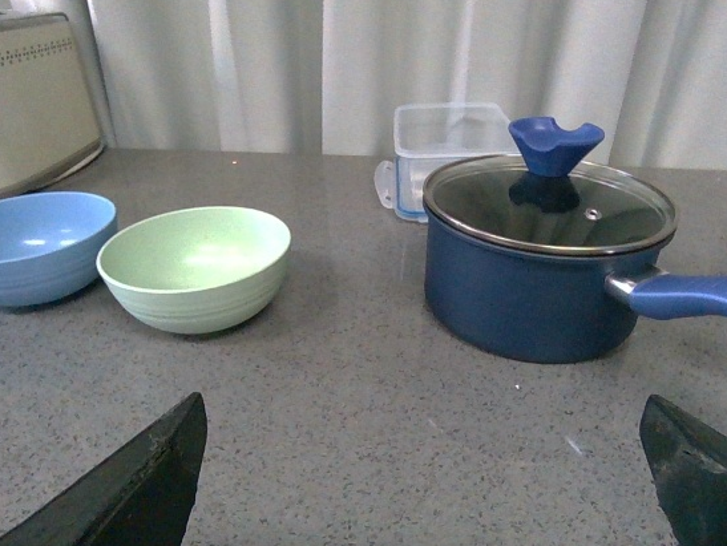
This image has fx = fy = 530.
### Tell me if the spot at (588, 323) is nearer to the camera than 60 cm.
yes

### Please report the distance between the lens and the spot at (699, 505).
8.2 cm

### What depth would a depth sensor at the camera report for the spot at (703, 182)?
67.7 cm

### What distance separates the spot at (12, 506) from the camera?
26.1 cm

### What's the depth to the spot at (695, 362)?
35.9 cm

